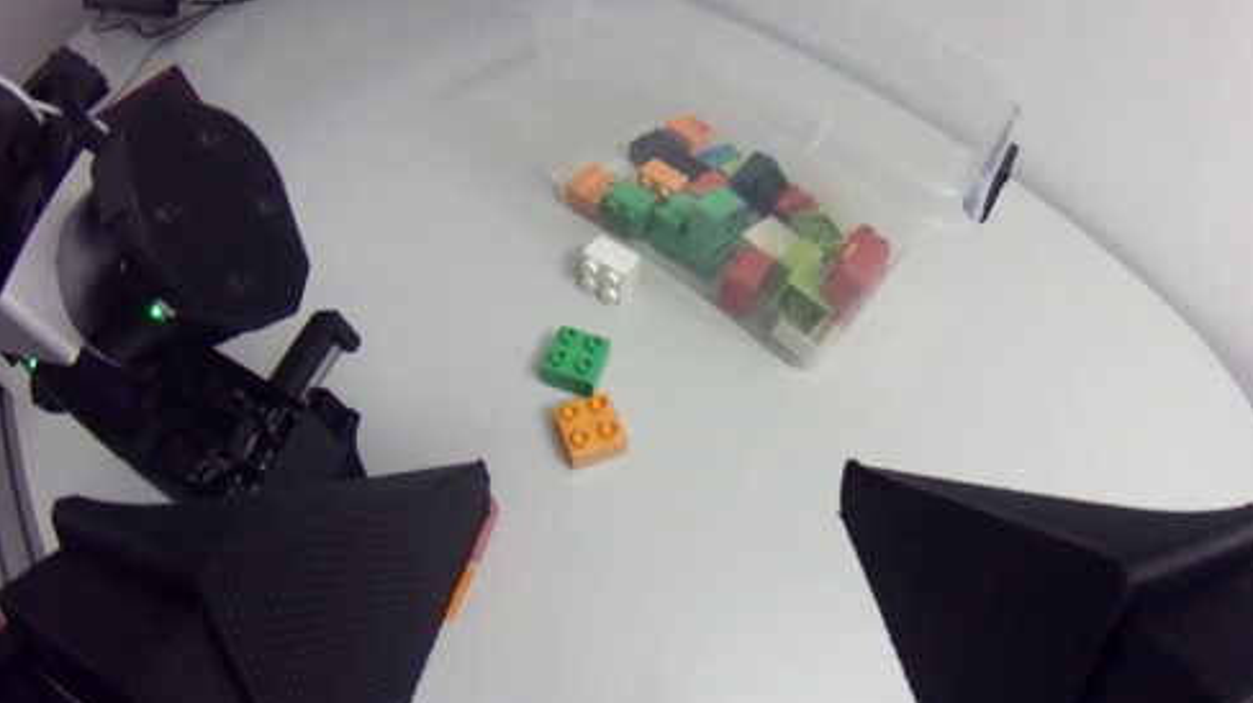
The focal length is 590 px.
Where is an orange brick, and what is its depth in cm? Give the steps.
Location: (589, 424)
Opposite edges: (580, 398), (602, 461)
Size in pixels = sqrt((602 - 580)^2 + (461 - 398)^2) = 67 px
Physical size ≈ 3.6 cm
Distance from the camera = focal length * physical size / size in pixels = 590 * 3.6 / 67 = 31.7 cm
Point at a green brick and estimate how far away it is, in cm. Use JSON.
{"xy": [578, 352], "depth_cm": 33.0}
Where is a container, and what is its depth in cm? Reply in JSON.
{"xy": [817, 52], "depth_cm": 37.6}
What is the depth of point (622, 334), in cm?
36.5
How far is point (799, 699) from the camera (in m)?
0.248
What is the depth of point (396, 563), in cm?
6.7
